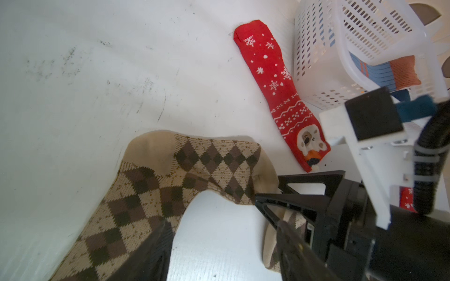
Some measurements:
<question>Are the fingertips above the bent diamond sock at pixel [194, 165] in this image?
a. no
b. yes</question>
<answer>a.</answer>
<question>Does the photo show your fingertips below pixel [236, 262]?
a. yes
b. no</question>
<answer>b.</answer>
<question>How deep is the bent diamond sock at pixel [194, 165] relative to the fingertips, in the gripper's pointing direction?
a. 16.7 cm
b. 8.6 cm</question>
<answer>b.</answer>
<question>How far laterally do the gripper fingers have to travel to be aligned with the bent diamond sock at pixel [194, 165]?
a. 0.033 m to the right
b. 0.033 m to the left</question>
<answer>b.</answer>
